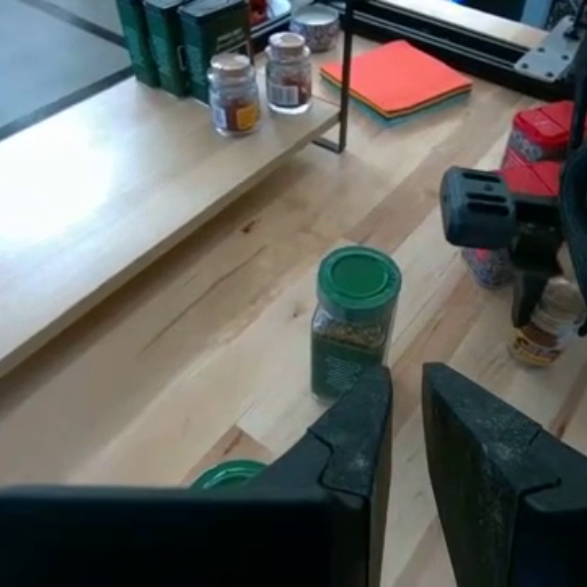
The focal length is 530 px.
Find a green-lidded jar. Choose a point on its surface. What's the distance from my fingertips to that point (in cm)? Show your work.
Where the fingertips would meet: pixel (400, 390), depth ~ 11.0 cm
Green-lidded jar: pixel (356, 318), depth ~ 27.7 cm
Forward = object depth - fingertip depth = 27.7 - 11.0 = 16.7 cm
Right of the fingertips ~ -0.7 cm
Down from the fingertips ~ -0.8 cm
Straight-line distance = sqrt(forward**2 + right**2 + down**2) = sqrt(16.7**2 + (-0.7)**2 + (-0.8)**2) = 16.7 cm
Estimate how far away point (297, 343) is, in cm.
37.7
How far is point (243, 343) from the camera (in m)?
0.375
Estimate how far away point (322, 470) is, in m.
0.063
